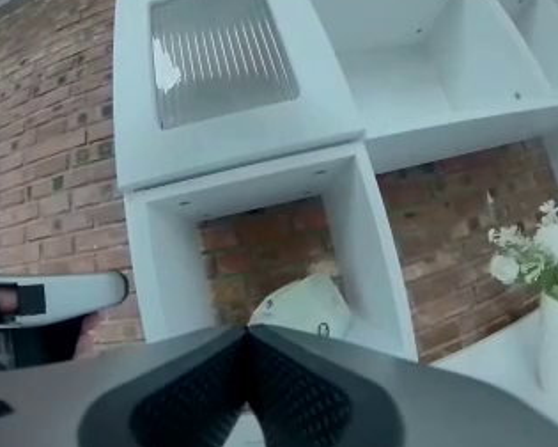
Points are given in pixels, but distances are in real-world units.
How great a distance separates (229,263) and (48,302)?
0.471 m

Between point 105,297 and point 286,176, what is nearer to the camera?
point 105,297

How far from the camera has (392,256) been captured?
29.2 centimetres

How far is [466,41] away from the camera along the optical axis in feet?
1.493

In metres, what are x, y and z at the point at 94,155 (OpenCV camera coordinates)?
(-0.494, -0.178, 0.604)

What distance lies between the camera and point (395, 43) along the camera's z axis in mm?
582

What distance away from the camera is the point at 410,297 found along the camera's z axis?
598 millimetres

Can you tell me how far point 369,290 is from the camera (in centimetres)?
36.8

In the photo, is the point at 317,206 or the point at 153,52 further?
the point at 317,206

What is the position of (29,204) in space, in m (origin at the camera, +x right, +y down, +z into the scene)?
(-0.714, -0.038, 0.580)

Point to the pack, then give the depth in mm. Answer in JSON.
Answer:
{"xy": [309, 302], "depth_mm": 346}

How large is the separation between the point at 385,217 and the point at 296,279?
1.118 ft

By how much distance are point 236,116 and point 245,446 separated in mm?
581

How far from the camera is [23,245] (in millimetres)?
568

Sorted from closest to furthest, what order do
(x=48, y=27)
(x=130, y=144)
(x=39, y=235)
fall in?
(x=130, y=144), (x=39, y=235), (x=48, y=27)

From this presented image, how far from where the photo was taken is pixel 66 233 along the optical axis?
58.0 cm

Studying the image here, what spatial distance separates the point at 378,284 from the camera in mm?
329

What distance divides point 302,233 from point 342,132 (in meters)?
0.345
